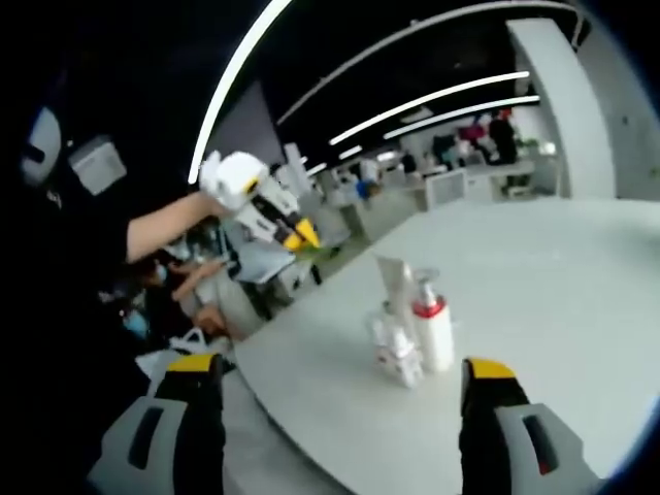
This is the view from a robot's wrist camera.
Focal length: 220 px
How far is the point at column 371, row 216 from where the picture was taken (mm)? 2964 millimeters
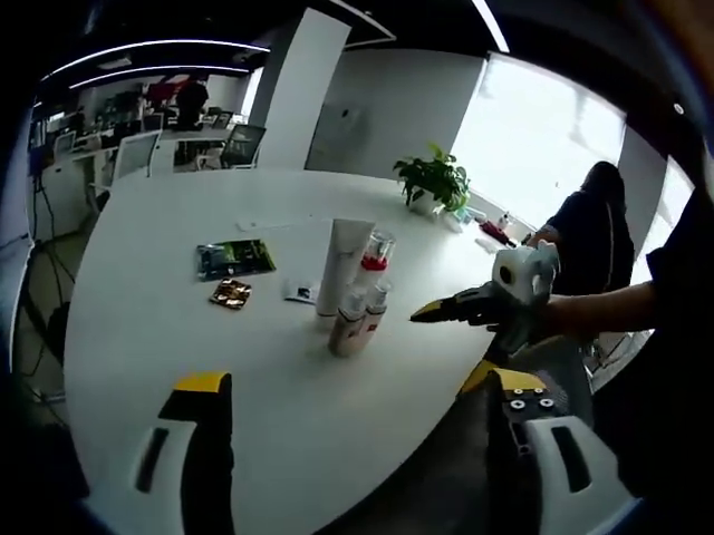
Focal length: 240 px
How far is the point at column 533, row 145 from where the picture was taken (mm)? 1659 millimeters
